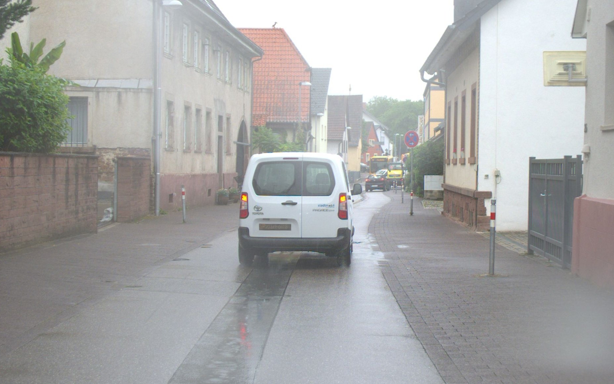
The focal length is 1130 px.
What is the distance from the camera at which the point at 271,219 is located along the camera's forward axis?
17.1 meters

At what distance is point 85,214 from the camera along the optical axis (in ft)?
72.0

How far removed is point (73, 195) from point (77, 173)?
19.3 inches

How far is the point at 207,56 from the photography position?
41241mm

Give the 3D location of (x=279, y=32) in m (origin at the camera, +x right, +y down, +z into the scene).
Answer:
(-1.70, -9.65, 68.89)

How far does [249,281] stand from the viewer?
17182 millimetres

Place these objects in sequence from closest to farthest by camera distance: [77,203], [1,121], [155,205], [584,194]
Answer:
[584,194] < [1,121] < [77,203] < [155,205]

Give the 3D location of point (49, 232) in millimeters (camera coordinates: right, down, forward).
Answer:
(-4401, 681, 19344)

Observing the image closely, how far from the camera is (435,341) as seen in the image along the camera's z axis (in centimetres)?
1011

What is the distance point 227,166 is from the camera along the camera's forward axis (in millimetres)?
44771

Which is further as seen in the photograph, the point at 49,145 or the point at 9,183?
the point at 49,145

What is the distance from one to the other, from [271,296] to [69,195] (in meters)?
5.32

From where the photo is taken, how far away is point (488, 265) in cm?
1799

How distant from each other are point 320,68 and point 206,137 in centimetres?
2693

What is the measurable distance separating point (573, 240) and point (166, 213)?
18534 millimetres

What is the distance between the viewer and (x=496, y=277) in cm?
1590

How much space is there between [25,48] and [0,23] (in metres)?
8.56

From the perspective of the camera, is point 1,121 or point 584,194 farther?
point 1,121

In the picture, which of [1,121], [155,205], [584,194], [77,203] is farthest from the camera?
[155,205]

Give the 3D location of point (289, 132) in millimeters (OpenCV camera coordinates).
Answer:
(-988, -3379, 64843)

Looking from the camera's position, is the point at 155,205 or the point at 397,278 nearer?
the point at 397,278

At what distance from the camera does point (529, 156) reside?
27.2m

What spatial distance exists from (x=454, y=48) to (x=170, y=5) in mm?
8429
